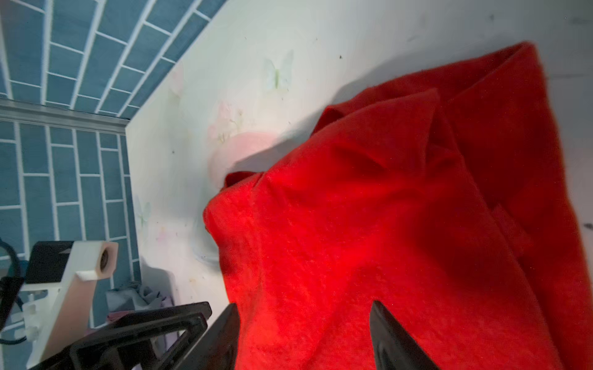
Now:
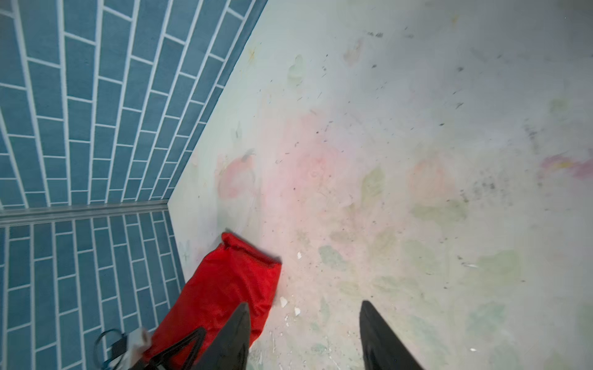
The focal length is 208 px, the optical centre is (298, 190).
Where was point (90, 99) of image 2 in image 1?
out of view
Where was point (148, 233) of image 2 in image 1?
[89, 165]
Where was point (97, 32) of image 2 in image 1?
out of view
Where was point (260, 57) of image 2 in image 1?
out of view
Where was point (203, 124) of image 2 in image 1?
[203, 19]
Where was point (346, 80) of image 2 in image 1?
out of view
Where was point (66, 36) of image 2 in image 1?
out of view
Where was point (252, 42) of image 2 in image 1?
out of view
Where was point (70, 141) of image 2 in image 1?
out of view
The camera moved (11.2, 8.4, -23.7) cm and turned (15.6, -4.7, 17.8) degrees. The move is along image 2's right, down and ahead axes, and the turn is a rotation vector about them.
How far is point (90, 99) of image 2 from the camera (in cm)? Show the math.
Match in image 1: out of view, so can't triangulate
Estimated depth ≈ 42.0 cm
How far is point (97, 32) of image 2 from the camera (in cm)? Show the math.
Match in image 1: out of view, so can't triangulate
Estimated depth ≈ 34.0 cm
